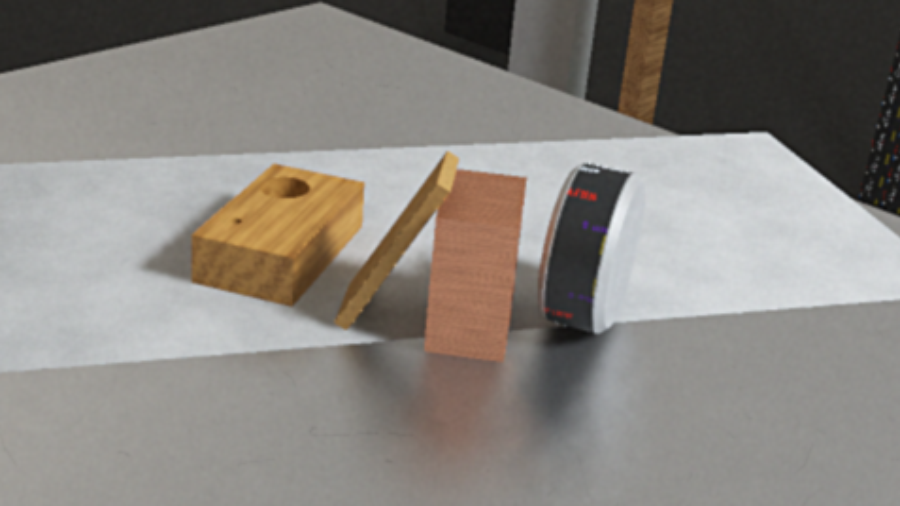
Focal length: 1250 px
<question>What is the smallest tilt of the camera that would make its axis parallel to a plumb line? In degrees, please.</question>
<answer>62</answer>
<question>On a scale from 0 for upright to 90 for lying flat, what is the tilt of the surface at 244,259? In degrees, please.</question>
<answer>0</answer>
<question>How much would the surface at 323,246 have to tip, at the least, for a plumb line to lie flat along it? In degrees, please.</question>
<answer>0</answer>
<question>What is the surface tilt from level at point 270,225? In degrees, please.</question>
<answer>0</answer>
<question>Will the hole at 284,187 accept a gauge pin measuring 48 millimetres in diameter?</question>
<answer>No.</answer>
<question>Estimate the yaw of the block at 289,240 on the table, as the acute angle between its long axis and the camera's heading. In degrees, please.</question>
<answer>15</answer>
